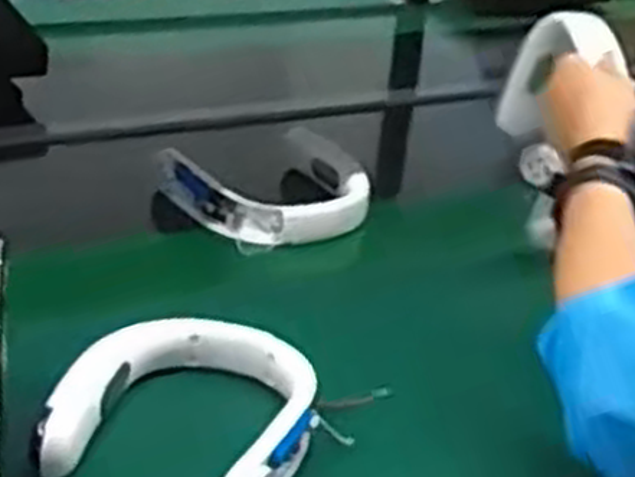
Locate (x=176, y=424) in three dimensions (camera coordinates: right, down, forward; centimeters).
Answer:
(-11.1, 14.6, 88.1)

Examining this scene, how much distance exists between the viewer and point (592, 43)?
1151mm

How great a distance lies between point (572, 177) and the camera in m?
0.956

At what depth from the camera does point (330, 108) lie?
160.1 cm

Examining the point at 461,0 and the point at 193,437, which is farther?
the point at 461,0

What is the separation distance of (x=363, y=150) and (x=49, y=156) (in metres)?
0.451

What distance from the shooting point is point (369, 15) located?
2.083m

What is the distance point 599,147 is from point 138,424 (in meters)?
0.447

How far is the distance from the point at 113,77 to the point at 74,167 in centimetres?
30.5

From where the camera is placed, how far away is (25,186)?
5.008ft

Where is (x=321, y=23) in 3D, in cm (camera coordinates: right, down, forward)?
(0.7, -39.6, 204.8)

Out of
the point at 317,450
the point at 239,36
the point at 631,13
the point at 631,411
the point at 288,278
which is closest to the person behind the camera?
the point at 631,411

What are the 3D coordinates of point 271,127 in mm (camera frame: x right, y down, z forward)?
(-64, -153, 1534)

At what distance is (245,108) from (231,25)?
1.625 feet

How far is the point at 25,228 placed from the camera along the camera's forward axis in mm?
1489

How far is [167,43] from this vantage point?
1934 millimetres

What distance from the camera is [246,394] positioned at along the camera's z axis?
0.916m

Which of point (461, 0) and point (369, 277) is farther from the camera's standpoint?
point (461, 0)

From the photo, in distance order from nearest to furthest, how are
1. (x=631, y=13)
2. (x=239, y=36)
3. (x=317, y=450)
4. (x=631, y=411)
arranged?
(x=631, y=411) < (x=317, y=450) < (x=239, y=36) < (x=631, y=13)

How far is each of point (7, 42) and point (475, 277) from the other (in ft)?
2.443

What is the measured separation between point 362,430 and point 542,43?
0.511 m

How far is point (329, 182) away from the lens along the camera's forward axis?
1.293 metres
